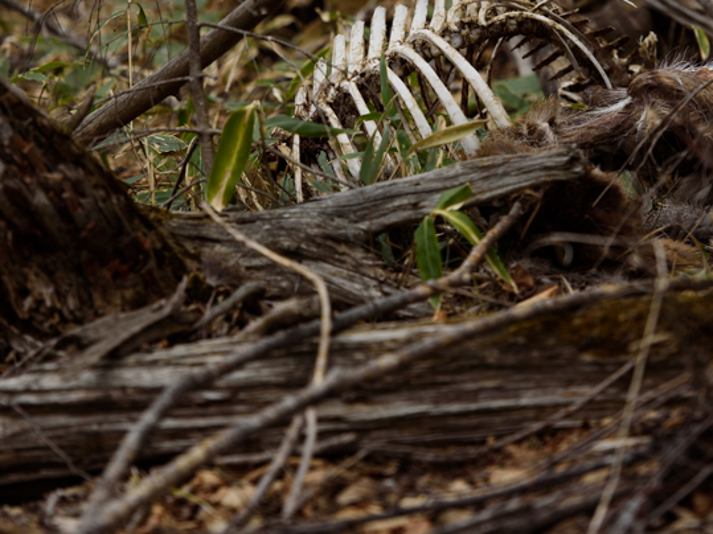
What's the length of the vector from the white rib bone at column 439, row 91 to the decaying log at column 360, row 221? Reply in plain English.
It's about 0.41 m.
